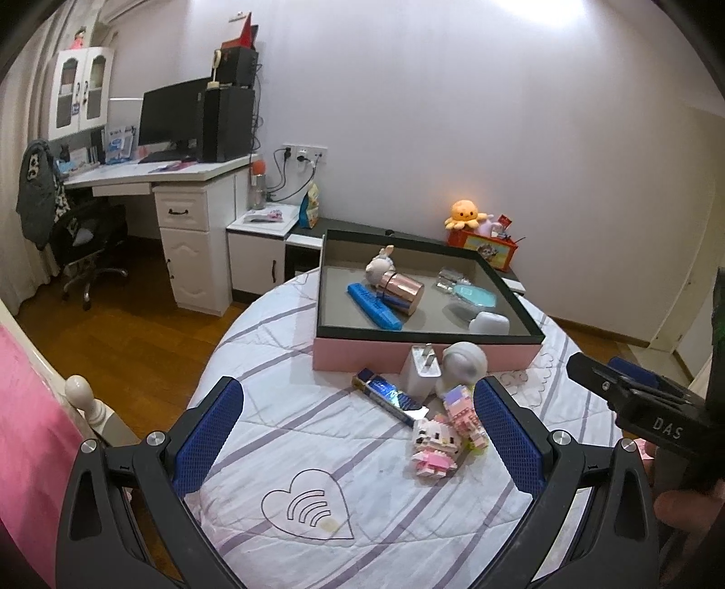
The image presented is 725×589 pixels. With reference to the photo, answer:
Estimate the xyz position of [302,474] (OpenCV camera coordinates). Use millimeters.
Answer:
(-42, 138, 184)

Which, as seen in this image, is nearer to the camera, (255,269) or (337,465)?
(337,465)

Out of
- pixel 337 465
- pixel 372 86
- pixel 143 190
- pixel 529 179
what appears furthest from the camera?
pixel 529 179

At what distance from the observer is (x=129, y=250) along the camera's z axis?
1.633m

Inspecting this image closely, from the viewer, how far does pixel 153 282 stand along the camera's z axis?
4.641 ft

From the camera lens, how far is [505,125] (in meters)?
1.085

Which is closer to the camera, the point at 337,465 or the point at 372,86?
the point at 337,465

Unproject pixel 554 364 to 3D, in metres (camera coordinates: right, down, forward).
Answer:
(0.295, 0.098, 0.331)

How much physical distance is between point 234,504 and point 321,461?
8.0cm

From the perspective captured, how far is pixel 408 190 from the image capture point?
4.469 feet

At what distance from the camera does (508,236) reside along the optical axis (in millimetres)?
1309

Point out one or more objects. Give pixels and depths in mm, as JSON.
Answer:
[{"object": "white desk", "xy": [135, 174], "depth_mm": 886}, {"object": "dark blue wrapped bar", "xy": [389, 395], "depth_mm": 251}]

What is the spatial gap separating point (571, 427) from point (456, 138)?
1.363 meters

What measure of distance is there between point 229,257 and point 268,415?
1.203m

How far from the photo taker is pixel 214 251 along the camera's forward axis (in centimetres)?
111.0

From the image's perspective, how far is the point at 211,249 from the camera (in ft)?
3.584

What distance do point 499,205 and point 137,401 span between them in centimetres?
197.9

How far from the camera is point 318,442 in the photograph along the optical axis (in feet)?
0.693
